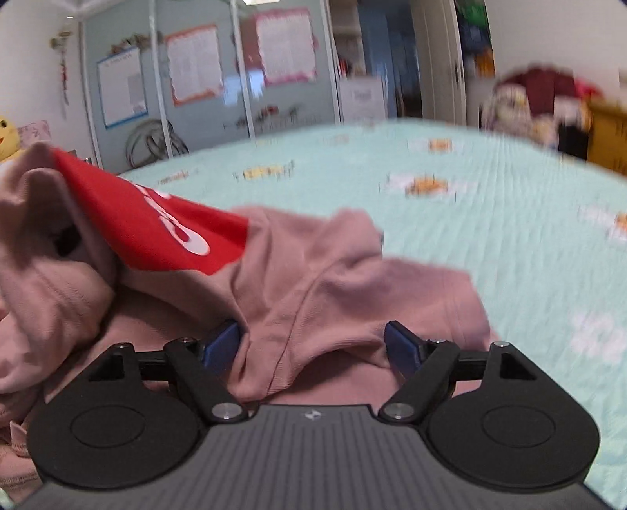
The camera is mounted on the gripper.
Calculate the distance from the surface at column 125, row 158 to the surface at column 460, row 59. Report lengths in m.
2.90
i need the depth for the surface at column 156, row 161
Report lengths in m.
2.02
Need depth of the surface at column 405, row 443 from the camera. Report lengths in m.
0.05
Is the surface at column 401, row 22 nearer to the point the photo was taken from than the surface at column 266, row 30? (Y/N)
N.
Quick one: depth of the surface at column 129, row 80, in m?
1.65
